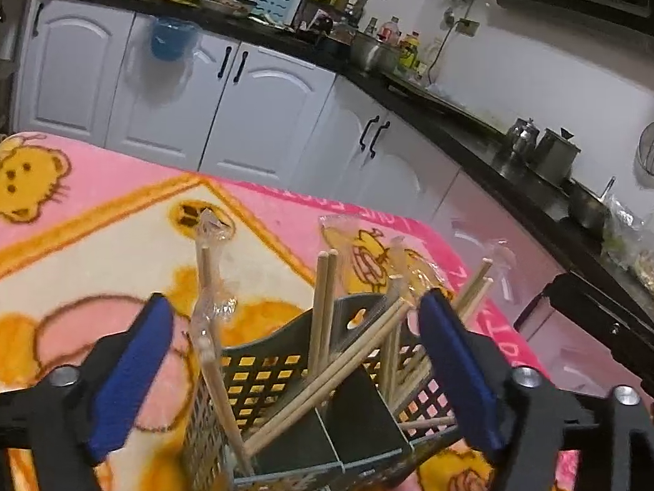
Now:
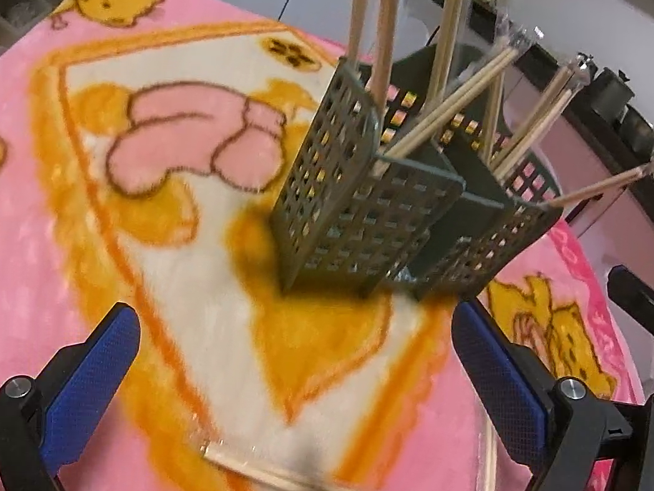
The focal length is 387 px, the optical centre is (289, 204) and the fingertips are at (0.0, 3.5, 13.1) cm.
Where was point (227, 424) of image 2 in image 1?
out of view
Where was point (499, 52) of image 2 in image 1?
[391, 303]
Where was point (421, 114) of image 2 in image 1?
[302, 384]
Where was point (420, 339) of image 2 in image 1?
out of view
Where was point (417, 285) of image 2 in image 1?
out of view
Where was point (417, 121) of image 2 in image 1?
[297, 392]
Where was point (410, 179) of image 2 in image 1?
[279, 481]
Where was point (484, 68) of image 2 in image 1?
[373, 325]
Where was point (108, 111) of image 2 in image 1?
[15, 354]
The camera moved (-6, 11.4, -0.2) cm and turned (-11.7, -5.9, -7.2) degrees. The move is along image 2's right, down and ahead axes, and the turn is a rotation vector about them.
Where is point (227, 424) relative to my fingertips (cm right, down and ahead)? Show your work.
Same point in image 1: out of view, so can't triangulate
Estimated depth ~ 16.0 cm
Right of the camera ~ -2.9 cm
Down from the camera ~ 10.4 cm
From the fingertips = (right, down, depth) - fingertips = (-2.9, 10.4, 16.0) - (0.0, 3.5, 13.1) = (-2.9, 6.9, 2.9) cm
Between the fingers? no
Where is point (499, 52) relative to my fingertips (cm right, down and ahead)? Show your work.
Same point in image 1: (391, 303)
Lens distortion: too large to triangulate
Estimated depth ~ 19.9 cm
Right of the camera ~ 12.9 cm
Down from the camera ~ -9.3 cm
From the fingertips = (right, down, depth) - fingertips = (12.9, -9.3, 19.9) - (0.0, 3.5, 13.1) = (12.9, -12.8, 6.8) cm
Between the fingers? no
